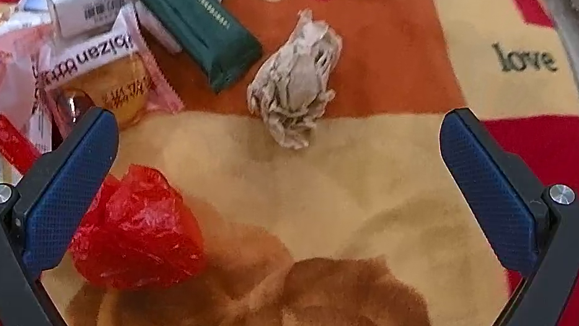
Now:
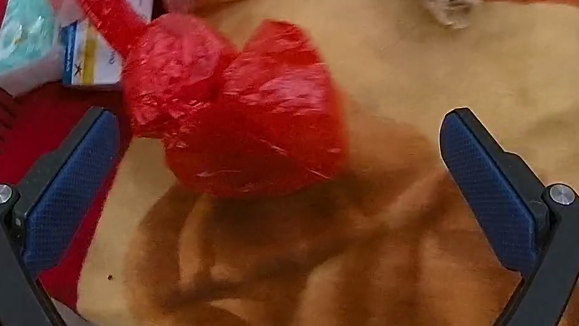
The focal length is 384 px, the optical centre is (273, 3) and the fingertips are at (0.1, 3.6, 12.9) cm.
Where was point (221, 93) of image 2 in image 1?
[106, 220]
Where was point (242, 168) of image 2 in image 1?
[131, 270]
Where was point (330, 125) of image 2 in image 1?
[186, 241]
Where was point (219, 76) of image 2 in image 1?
[104, 206]
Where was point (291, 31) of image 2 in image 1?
[149, 174]
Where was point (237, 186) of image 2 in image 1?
[132, 282]
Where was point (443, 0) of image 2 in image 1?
[282, 129]
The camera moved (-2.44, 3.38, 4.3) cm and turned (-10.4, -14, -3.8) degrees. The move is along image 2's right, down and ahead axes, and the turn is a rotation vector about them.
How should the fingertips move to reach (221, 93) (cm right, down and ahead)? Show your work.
In image 1: (106, 220)
Lens distortion: too large to triangulate
Estimated depth ~ 11.9 cm
Right of the camera = (x - centre x) * depth / focal length = (221 - 273) * 11.9 / 384 = -1.6 cm
Down from the camera = (y - centre y) * depth / focal length = (93 - 3) * 11.9 / 384 = 2.8 cm
Offset = (right, down, depth) - fingertips = (-1.6, 2.8, 11.9) - (0.1, 3.6, 12.9) = (-1.7, -0.8, -1.0) cm
Would the fingertips close on that exact spot? maybe
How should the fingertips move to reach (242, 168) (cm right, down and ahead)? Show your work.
In image 1: (131, 270)
Lens distortion: too large to triangulate
Estimated depth ~ 12.0 cm
Right of the camera ~ -1.1 cm
Down from the camera ~ 5.5 cm
Offset = (right, down, depth) - fingertips = (-1.1, 5.5, 12.0) - (0.1, 3.6, 12.9) = (-1.2, 1.9, -0.9) cm
Would the fingertips close on that exact spot? maybe
